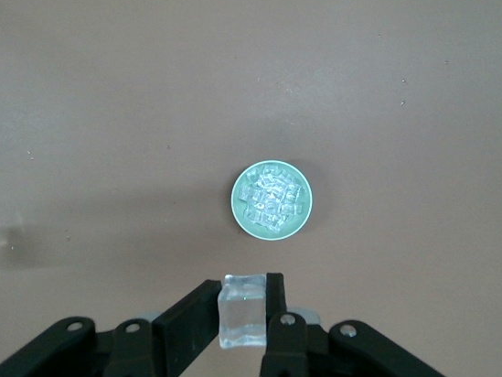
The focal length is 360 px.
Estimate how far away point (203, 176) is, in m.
0.63
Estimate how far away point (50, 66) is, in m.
0.61
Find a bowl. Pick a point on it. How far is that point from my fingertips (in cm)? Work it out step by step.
Where the fingertips would meet: pixel (240, 292), depth: about 16.4 cm
Bowl: pixel (244, 214), depth: about 59.7 cm
Ahead = object depth - fingertip depth = 59.7 - 16.4 = 43.3 cm
Right of the fingertips: about -2.1 cm
Down from the fingertips: about 2.6 cm
Straight-line distance = sqrt(ahead^2 + right^2 + down^2) = sqrt(43.3^2 + (-2.1)^2 + 2.6^2) = 43.4 cm
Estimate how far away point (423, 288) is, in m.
0.66
